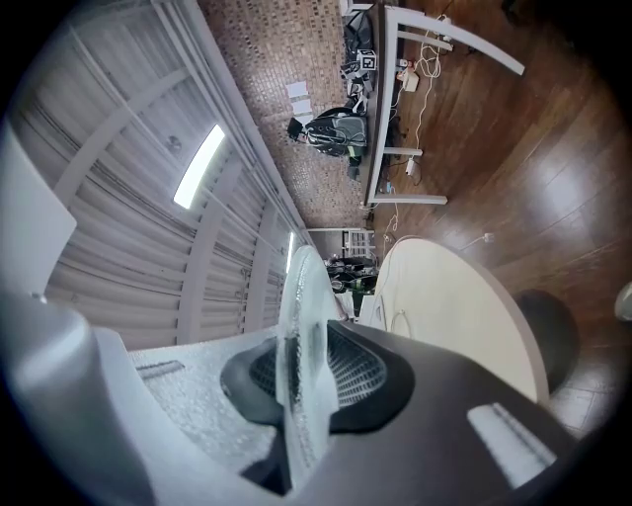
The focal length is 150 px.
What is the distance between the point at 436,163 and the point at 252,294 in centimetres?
340.0

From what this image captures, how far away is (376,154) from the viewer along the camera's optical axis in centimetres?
65.0

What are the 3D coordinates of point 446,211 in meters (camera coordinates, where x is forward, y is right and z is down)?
(0.989, 1.044, -0.304)

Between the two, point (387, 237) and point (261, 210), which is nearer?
point (387, 237)

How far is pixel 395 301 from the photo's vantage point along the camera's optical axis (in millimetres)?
433

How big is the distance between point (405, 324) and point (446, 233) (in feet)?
3.654

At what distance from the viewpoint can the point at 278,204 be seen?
3.470 m

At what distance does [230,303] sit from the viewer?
2272 millimetres

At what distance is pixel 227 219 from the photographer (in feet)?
7.502

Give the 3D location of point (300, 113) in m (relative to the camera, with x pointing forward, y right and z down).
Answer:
(1.783, -0.298, -2.062)

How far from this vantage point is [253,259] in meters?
3.006

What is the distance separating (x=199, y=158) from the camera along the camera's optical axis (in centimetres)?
109.7

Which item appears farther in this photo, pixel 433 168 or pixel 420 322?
pixel 433 168

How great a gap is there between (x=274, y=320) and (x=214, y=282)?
2345mm

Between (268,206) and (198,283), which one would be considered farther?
(268,206)

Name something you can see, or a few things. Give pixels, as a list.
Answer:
- glass [302,336]

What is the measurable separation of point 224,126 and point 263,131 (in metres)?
0.711

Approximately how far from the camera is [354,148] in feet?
2.435
